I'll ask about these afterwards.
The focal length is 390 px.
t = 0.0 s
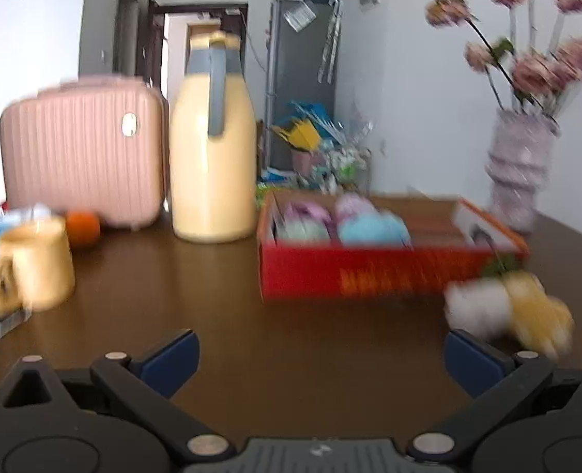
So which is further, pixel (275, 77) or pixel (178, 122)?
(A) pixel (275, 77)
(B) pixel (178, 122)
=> A
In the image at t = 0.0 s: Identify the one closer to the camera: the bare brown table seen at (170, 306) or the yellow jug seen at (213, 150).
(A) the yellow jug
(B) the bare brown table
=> B
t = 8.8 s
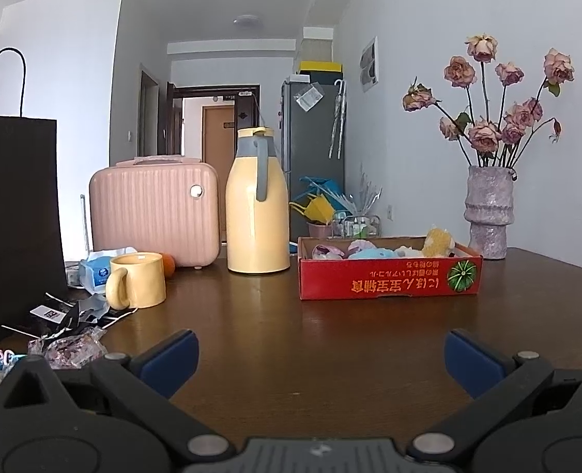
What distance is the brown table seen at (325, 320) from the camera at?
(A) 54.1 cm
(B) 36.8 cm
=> A
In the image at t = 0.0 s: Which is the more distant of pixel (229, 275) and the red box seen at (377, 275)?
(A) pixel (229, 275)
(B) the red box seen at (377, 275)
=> A
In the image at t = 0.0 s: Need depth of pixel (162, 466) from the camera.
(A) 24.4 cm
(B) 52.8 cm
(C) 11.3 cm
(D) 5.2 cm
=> D
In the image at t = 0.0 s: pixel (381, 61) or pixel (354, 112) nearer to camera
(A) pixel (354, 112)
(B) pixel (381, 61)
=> B
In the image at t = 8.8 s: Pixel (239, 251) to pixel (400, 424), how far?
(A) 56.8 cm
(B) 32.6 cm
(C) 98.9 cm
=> A
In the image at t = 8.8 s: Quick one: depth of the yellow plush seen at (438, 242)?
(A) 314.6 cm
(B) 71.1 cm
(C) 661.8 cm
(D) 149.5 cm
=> B
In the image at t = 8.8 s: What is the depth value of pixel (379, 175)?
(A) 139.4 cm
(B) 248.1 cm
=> B
